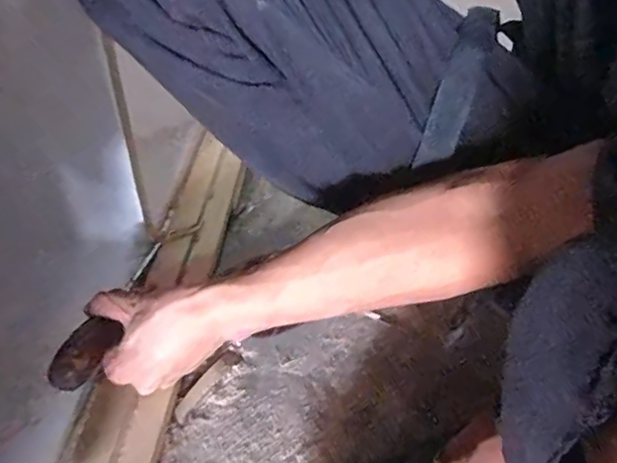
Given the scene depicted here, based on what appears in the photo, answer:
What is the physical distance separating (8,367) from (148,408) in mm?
174

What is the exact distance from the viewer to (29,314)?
529 mm

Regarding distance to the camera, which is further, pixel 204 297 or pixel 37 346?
pixel 37 346

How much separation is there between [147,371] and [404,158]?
0.820 ft

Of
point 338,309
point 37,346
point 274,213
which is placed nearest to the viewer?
point 338,309

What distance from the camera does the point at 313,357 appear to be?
1.683 ft

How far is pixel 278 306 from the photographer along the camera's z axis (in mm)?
368

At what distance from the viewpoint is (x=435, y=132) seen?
351mm

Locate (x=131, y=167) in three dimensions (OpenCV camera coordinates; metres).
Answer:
(-0.178, -0.064, 0.537)

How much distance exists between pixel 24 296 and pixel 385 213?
1.272 feet

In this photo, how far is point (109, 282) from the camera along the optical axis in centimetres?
56.0

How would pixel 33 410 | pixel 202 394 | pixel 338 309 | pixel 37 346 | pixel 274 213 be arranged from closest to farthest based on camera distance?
pixel 338 309, pixel 33 410, pixel 202 394, pixel 37 346, pixel 274 213

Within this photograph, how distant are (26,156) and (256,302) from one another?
0.282 meters

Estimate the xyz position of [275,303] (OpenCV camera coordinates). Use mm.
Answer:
(-23, 51, 367)

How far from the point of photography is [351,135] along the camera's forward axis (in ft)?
1.213

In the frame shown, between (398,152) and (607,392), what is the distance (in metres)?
0.232

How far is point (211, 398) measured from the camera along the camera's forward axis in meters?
0.472

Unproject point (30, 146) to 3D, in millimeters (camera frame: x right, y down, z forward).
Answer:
(-256, -78, 495)

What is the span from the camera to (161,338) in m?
0.400

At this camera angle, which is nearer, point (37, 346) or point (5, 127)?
point (5, 127)

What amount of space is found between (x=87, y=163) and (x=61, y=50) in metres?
0.109

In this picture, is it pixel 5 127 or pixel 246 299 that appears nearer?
pixel 246 299

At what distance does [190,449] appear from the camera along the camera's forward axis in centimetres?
43.7
